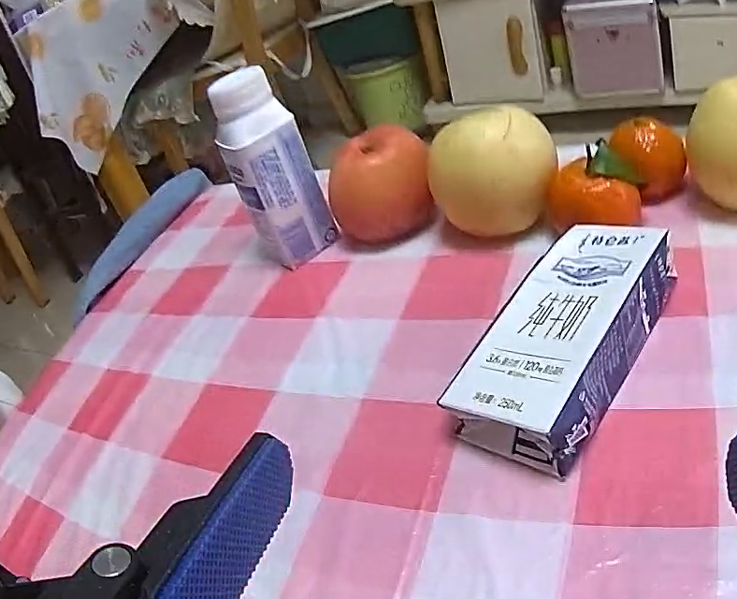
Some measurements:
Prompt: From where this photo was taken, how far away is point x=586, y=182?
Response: 0.295 m

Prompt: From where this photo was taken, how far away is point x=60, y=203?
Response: 1.691 m

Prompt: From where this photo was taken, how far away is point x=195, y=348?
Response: 0.372 m

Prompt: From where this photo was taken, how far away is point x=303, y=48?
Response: 1.522 m

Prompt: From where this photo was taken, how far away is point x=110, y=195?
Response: 1.440 m

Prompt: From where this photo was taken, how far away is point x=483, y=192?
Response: 0.320 m

